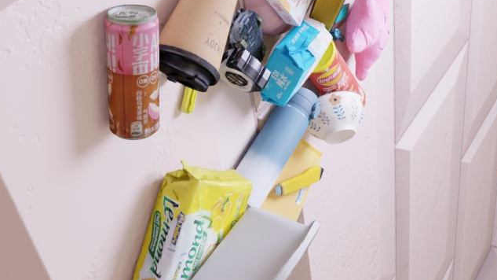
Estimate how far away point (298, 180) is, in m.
1.281
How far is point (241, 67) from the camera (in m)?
0.983
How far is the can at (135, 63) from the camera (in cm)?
81.3
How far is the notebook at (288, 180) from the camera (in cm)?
128.0
